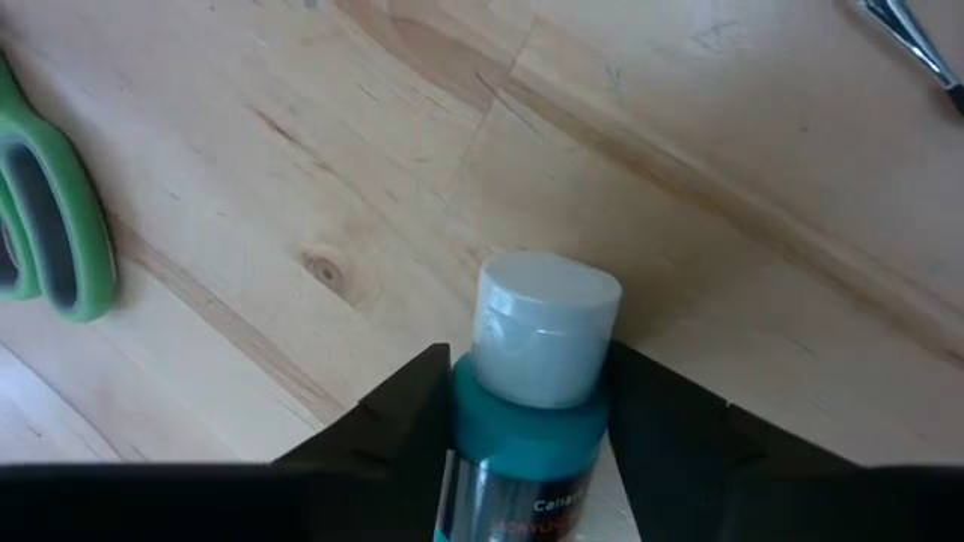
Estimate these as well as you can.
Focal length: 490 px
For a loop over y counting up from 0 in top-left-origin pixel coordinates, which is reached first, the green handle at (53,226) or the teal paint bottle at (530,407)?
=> The green handle
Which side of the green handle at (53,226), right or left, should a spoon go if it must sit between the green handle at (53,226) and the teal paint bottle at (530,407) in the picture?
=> Right
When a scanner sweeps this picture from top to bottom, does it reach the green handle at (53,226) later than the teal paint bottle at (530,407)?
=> No
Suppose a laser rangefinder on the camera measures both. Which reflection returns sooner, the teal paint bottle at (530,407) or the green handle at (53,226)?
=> The teal paint bottle
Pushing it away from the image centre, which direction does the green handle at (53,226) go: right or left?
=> Left
